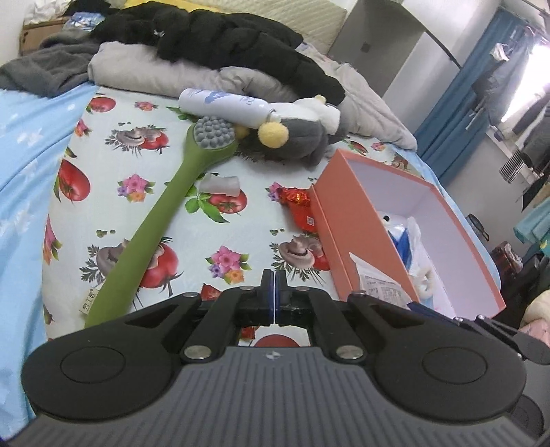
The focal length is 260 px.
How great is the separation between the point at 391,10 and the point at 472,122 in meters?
1.209

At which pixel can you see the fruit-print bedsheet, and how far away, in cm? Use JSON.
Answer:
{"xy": [113, 172], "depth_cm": 34.0}

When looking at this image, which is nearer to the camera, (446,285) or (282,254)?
(282,254)

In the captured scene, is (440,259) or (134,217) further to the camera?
(440,259)

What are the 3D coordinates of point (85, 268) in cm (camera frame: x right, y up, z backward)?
(-21.6, -6.0, -23.1)

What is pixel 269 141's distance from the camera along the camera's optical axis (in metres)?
0.445

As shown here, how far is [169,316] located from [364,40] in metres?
2.512

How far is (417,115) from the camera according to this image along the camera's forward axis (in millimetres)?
2139

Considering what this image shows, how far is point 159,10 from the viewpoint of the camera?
1.940ft

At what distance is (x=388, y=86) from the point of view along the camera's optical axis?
5.922ft

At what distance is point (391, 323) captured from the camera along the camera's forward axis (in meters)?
0.079

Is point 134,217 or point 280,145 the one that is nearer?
point 134,217

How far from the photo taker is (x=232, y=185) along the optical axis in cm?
40.4

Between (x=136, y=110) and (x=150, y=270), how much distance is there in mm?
373

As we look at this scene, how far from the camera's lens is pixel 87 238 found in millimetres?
256

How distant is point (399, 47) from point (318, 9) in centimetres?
74.3

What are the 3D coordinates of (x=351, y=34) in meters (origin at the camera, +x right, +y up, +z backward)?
(0.659, 1.560, -1.744)

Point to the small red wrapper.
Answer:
(211, 292)

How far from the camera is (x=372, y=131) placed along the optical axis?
2.890 ft
